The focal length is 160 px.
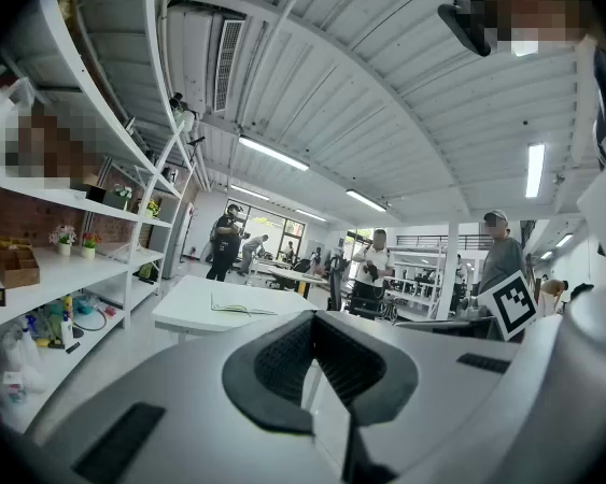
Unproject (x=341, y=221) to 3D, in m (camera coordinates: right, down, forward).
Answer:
(1.206, -0.653, 4.923)

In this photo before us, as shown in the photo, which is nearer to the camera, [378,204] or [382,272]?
[382,272]

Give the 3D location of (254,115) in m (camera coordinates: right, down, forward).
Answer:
(-0.746, -1.883, 1.990)

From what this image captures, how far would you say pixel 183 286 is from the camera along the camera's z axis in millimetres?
712

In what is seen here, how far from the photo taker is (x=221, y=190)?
15.902ft

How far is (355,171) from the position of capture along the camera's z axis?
2875 millimetres

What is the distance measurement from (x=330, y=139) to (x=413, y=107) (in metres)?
1.27

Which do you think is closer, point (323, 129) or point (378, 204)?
point (323, 129)

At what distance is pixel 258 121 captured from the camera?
2.10m

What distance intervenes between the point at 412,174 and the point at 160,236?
4647 mm

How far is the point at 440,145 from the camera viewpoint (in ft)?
5.16

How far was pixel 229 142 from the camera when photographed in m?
2.77

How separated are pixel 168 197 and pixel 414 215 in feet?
18.75

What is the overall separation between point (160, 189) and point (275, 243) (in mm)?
3316

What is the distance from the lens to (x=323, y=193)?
13.730 ft

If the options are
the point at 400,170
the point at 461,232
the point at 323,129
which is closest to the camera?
the point at 323,129

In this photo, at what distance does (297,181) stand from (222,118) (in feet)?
7.24

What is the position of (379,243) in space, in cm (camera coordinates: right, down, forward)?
(100.8, 2.8, 201.5)

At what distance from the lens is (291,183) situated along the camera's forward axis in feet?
13.42

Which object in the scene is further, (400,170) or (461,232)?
(461,232)

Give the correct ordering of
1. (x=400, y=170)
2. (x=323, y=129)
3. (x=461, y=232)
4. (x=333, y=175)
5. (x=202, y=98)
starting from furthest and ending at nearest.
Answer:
(x=461, y=232) > (x=333, y=175) > (x=400, y=170) > (x=323, y=129) > (x=202, y=98)

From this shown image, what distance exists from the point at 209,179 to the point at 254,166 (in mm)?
2071

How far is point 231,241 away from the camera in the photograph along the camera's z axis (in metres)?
2.61
